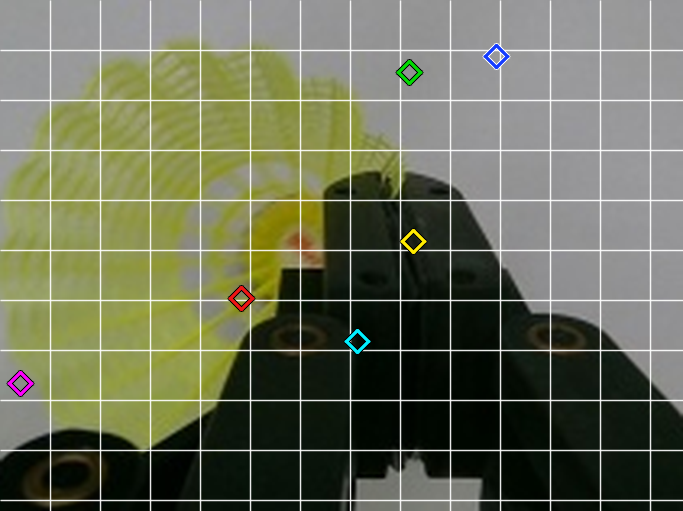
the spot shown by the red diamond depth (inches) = 7
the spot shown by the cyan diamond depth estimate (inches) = 3
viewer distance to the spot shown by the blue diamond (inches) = 8
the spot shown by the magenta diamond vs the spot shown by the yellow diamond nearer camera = spot shown by the yellow diamond
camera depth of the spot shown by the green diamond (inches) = 8
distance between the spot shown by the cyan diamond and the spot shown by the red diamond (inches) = 4
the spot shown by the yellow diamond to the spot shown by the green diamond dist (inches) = 4
